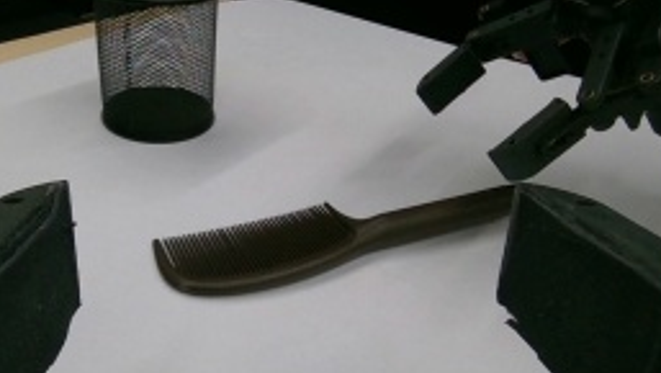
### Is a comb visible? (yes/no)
yes

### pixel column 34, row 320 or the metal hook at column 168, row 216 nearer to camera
metal hook not visible

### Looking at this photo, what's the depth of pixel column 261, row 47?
568 mm

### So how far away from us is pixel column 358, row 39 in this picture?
631 mm

